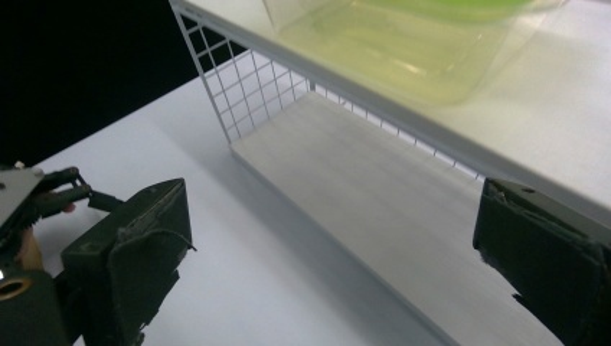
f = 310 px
Q: Compute the norm of the vector from the spot at pixel x=275, y=92 to the spot at pixel x=450, y=199. (Unit: millimetres) Number only.
A: 301
Q: How far is the spot at pixel x=375, y=248 from me, looking through this camera in millimetres? Number only.
A: 297
Q: Along the optical axis, what's the offset from the spot at pixel x=418, y=68 to the spot at pixel x=275, y=92 in millimetres? Number only.
A: 354
Q: Order the spot at pixel x=546, y=254 and the spot at pixel x=450, y=199 by distance to the camera: which is closest?
A: spot at pixel x=546, y=254
